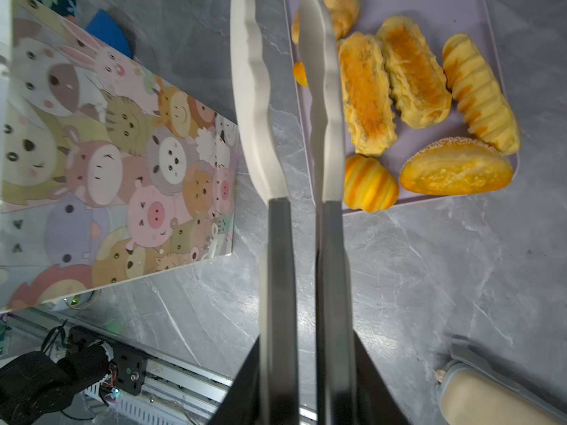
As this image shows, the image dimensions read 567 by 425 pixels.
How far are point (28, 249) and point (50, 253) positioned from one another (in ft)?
0.040

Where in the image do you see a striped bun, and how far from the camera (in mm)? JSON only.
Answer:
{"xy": [369, 181], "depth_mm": 289}

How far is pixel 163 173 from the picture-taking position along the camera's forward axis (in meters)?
0.269

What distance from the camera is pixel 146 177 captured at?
0.250m

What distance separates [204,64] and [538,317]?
624 millimetres

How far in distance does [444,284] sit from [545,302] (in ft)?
0.366

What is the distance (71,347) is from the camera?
536 millimetres

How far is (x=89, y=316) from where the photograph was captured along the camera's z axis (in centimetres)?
54.2

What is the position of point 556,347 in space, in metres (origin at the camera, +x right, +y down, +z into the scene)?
(0.328, 0.153, 0.257)

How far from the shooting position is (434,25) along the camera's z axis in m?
0.310

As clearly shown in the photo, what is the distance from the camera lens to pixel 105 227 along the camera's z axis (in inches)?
8.64

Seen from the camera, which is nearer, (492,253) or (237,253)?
(492,253)

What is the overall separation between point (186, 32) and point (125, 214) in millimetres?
408

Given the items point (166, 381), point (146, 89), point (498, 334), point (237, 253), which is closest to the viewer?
point (146, 89)

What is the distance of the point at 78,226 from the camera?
7.92 inches

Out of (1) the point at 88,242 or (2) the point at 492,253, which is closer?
(1) the point at 88,242

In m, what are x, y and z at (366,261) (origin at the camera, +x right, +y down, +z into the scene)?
(0.123, 0.067, 0.341)

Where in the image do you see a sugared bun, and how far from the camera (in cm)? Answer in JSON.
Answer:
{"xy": [457, 171], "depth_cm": 25.0}

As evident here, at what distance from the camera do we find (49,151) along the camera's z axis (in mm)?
182
